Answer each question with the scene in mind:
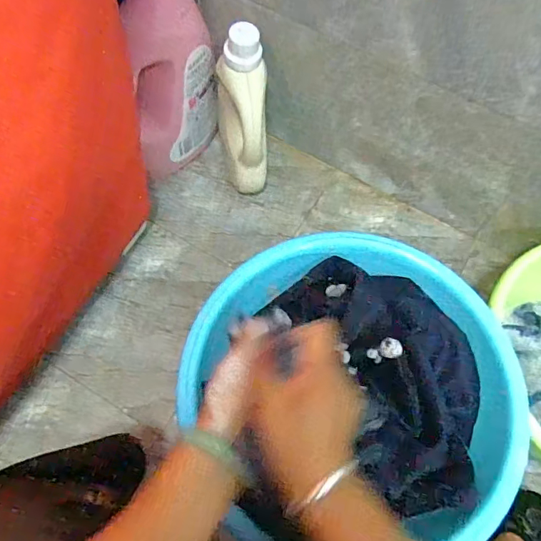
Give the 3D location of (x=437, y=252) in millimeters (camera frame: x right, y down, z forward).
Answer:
(317, -35, 911)

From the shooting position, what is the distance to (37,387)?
29.34 inches

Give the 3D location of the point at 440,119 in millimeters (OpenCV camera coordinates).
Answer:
(264, -234, 741)

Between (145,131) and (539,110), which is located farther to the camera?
(145,131)

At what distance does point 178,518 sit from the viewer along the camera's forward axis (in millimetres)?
313

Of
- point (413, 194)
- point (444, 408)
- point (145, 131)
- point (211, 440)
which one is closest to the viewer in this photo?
point (211, 440)

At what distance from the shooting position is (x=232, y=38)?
2.362 ft

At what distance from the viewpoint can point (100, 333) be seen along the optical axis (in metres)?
0.80

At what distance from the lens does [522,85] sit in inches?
24.59

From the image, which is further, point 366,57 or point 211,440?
point 366,57

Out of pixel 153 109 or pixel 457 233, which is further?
pixel 457 233

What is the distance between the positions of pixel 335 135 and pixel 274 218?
0.19 m

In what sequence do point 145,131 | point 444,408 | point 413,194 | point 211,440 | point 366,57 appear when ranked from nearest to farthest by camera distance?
1. point 211,440
2. point 444,408
3. point 366,57
4. point 145,131
5. point 413,194

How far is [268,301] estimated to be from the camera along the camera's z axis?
572 mm

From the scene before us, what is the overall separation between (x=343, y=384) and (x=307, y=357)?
5.8cm

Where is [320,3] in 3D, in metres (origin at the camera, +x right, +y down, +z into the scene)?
(0.072, -0.385, 0.692)

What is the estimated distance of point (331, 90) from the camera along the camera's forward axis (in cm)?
81.0

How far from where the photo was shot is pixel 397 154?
0.83 meters

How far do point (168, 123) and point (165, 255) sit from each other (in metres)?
0.23

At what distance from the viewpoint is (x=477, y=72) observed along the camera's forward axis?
64.9cm

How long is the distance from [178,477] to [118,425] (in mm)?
467

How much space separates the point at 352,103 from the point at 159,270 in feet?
1.45

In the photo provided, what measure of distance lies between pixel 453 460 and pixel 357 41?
0.58 m
